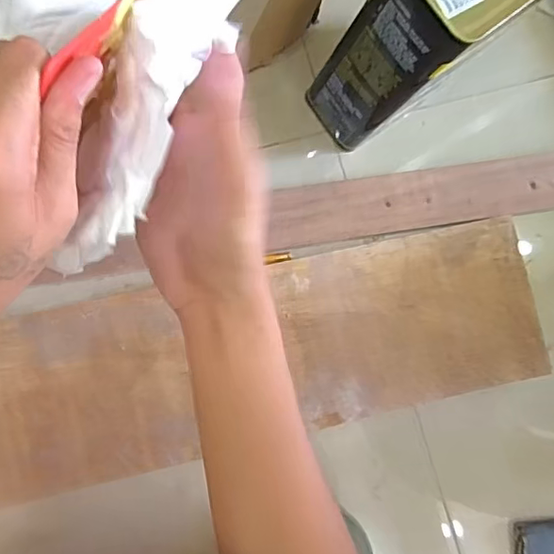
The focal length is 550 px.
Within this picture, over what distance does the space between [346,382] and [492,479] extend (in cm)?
20.2

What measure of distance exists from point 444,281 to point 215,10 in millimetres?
436

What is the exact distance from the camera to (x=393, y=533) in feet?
2.027

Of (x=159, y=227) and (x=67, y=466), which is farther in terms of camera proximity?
(x=67, y=466)

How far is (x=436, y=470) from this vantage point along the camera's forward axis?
631mm

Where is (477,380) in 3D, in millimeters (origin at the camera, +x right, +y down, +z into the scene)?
(216, 113, 631)

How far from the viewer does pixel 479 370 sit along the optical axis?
2.067 ft

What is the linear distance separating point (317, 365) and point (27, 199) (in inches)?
17.44

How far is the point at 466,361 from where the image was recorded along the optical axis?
628mm

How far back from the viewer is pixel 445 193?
0.650 meters

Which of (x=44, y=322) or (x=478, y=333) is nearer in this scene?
(x=44, y=322)

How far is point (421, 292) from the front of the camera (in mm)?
623

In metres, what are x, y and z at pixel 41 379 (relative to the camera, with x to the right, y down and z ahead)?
(-0.238, 0.104, 0.532)

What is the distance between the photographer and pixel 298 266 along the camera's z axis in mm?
601

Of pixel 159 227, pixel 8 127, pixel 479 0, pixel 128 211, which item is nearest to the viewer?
pixel 8 127

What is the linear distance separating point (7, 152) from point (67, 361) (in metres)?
0.410

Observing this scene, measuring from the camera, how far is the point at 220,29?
286 mm

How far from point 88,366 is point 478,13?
46.1cm

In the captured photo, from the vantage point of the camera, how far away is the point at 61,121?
7.54 inches

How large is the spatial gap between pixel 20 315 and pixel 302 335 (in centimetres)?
29.3

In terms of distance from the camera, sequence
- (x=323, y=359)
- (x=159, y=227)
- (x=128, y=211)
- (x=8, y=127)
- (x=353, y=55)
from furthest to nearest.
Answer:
(x=323, y=359) > (x=353, y=55) > (x=159, y=227) > (x=128, y=211) > (x=8, y=127)

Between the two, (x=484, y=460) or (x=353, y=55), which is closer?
(x=353, y=55)

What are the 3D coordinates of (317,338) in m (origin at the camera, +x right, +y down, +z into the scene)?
(0.041, 0.066, 0.594)
